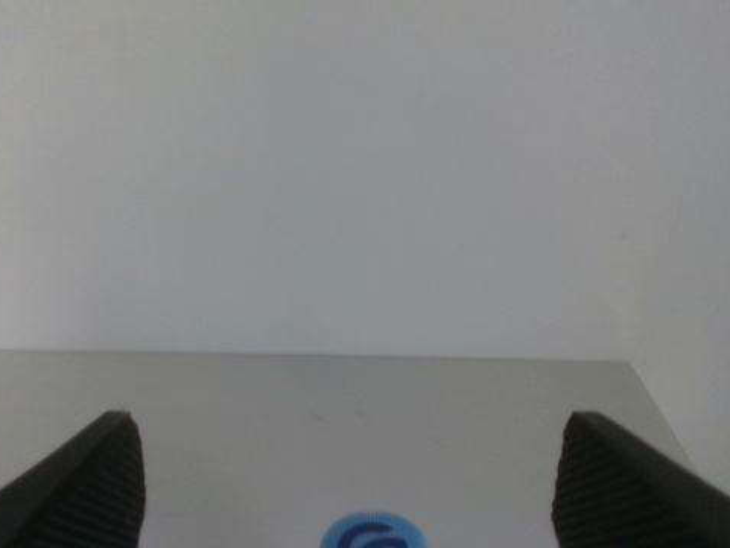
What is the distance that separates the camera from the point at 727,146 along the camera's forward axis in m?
0.567

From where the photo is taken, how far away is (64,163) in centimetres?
55.8

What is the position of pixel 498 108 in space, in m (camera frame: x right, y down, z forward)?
(0.105, -0.130, 0.553)

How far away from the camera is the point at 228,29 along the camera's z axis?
1.715 ft

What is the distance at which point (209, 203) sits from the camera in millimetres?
571

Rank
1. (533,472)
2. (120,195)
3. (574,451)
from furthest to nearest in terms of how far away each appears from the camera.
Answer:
1. (120,195)
2. (533,472)
3. (574,451)

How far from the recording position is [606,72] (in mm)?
546

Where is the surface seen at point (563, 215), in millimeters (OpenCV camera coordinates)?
(164, -49, 585)

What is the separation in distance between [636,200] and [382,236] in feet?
0.683

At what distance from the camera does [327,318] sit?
24.20 inches

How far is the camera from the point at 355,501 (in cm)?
45.8

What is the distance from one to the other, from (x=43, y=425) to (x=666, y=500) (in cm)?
52.6

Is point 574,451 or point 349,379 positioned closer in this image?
point 574,451

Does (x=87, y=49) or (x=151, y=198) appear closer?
(x=87, y=49)

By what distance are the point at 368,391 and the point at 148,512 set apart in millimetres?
206

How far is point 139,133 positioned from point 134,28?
0.263 feet

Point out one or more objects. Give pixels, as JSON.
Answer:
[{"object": "blue cap", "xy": [374, 535]}]

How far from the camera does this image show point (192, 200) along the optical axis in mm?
570
